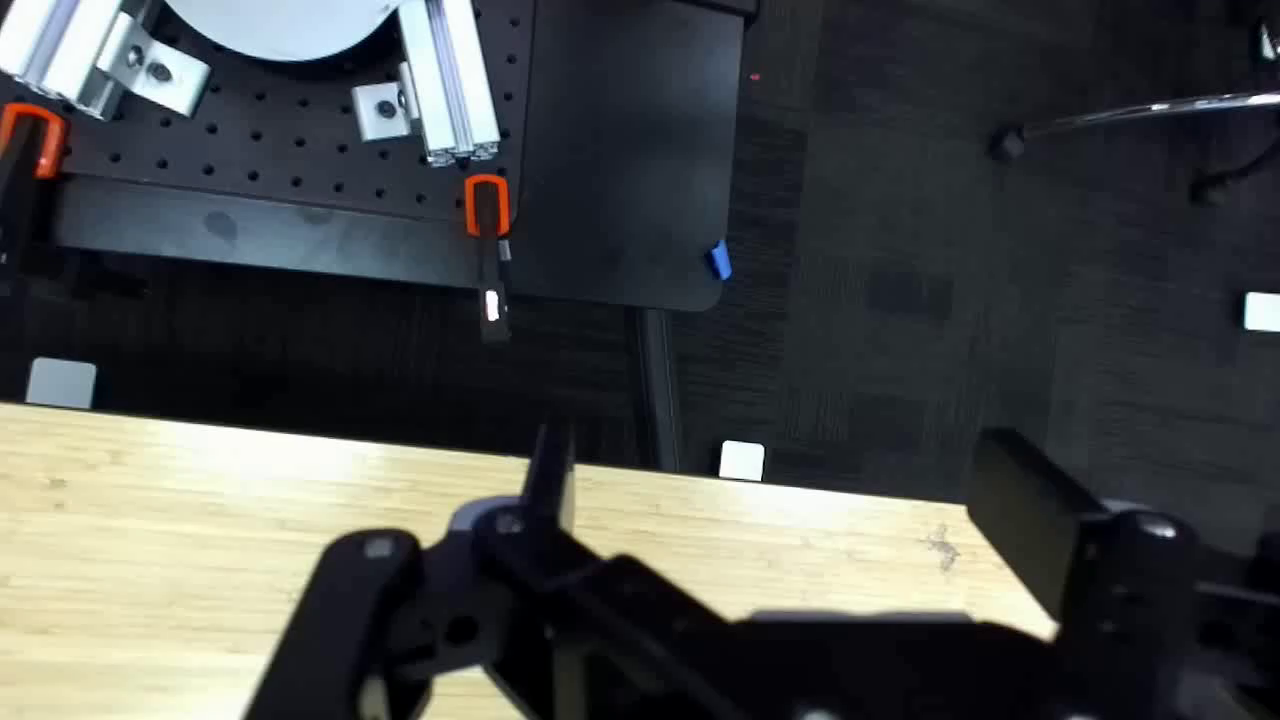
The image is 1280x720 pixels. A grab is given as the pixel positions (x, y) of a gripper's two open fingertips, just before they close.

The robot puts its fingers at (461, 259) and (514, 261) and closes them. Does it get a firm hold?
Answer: Yes

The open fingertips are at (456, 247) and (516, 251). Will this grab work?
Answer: Yes

